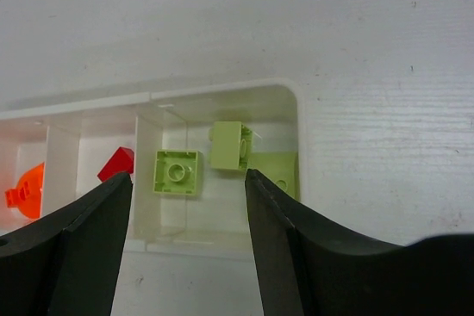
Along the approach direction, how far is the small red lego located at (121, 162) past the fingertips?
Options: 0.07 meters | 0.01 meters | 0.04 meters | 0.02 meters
0.07 meters
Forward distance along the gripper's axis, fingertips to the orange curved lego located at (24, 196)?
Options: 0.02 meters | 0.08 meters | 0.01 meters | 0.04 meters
0.08 meters
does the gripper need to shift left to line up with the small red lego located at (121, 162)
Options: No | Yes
Yes
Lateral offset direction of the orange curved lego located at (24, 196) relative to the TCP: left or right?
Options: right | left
left
